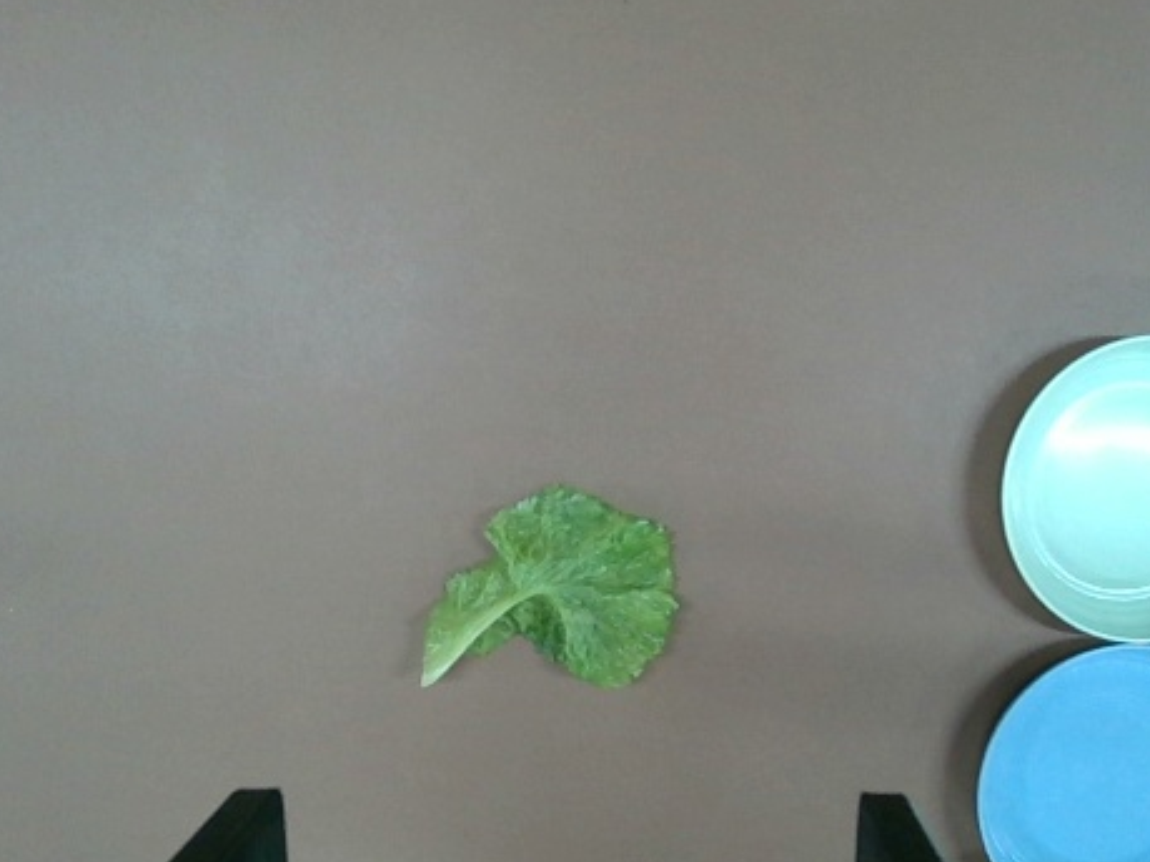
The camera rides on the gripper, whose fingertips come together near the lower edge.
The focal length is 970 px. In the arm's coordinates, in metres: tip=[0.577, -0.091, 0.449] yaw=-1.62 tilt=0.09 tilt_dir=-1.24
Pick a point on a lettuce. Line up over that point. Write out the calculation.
Lettuce: pixel (577, 582)
Spot straight below the gripper: (560, 542)
Gap right in the picture ≈ 0.010 m
Gap up in the picture ≈ -0.026 m
Picture right, in the arm's axes = (cos(yaw), sin(yaw)) = (cos(-1.62), sin(-1.62)) = (-0.049, -0.999)
Picture up, in the arm's axes = (-sin(yaw), cos(yaw)) = (0.999, -0.049)
Move = gap right * picture right + gap up * picture up = 0.010 * (-0.049, -0.999) + (-0.026) * (0.999, -0.049) = (-0.026, -0.009) m
Target = tip + move = (0.577, -0.091) + (-0.026, -0.009) = (0.551, -0.100) m
Length of the move = sqrt((-0.026)^2 + (-0.009)^2) = 0.028 m
Lined up before the move (within 0.02 m)? 0.028 >= 0.02, so no
